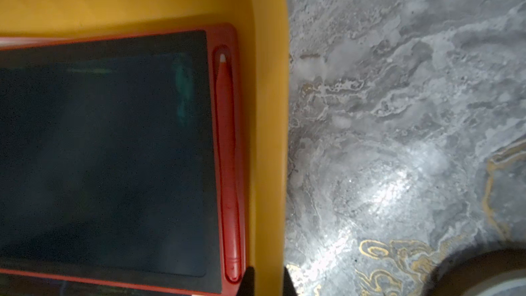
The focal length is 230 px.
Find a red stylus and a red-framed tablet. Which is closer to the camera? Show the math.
Red stylus: pixel (222, 81), depth ≈ 10.9 cm
Red-framed tablet: pixel (100, 177), depth ≈ 12.9 cm
Depths: 10.9 < 12.9
Answer: red stylus
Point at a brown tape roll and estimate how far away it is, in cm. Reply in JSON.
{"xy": [504, 270], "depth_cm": 11.1}
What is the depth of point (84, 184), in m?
0.131
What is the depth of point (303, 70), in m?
0.124
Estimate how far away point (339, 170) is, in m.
0.129
